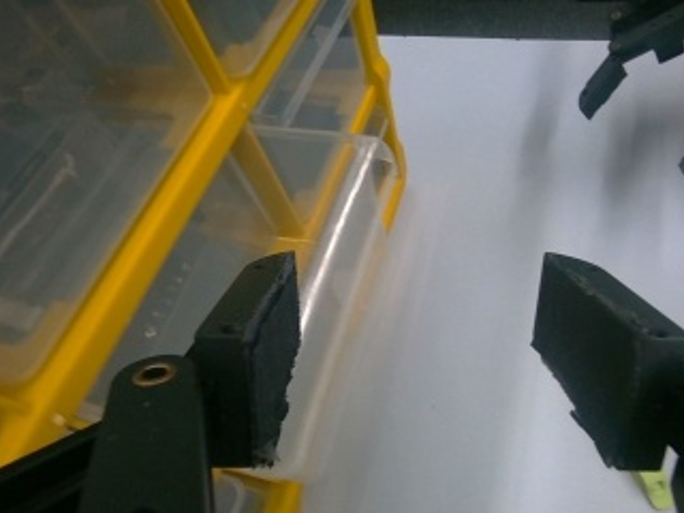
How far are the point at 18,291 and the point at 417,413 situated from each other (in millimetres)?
250

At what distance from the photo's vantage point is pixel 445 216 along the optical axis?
15.24 inches

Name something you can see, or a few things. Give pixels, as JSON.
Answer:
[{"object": "clear drawer", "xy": [347, 204]}]

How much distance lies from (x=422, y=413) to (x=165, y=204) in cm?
22.7

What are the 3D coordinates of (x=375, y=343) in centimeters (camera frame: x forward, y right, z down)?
(34.6, 2.5, 6.5)

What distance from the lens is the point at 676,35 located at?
285 millimetres

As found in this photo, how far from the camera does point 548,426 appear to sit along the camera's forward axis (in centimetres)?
28.9

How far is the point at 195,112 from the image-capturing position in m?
0.172

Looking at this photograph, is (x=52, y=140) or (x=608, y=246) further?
(x=608, y=246)

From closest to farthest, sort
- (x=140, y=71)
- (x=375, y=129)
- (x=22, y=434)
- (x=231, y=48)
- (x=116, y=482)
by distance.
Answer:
1. (x=116, y=482)
2. (x=22, y=434)
3. (x=140, y=71)
4. (x=231, y=48)
5. (x=375, y=129)

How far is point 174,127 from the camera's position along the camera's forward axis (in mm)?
165

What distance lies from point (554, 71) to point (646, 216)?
183mm

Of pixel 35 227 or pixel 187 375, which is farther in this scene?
pixel 35 227

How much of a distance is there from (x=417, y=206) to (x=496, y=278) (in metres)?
0.095

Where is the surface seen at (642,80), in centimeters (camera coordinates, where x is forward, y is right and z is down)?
(41.2, 28.2, -16.6)

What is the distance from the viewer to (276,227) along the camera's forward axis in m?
0.239

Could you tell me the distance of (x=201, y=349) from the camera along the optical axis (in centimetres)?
7.3

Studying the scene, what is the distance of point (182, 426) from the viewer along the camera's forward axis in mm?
59
